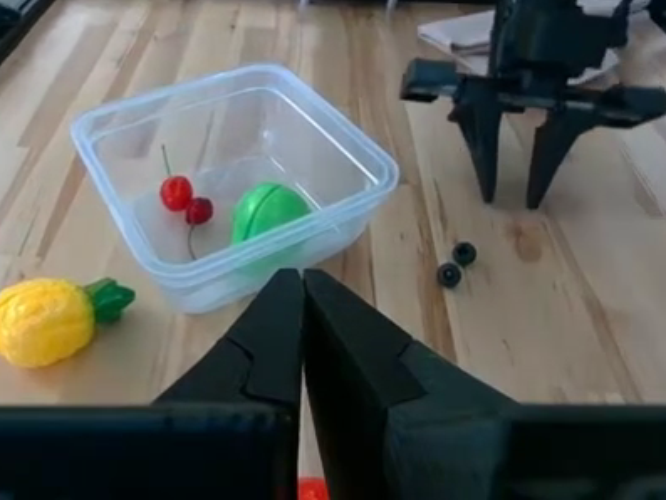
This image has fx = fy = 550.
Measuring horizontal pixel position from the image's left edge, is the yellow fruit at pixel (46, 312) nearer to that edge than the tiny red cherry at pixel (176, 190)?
yes
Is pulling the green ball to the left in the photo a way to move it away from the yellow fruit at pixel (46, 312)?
no
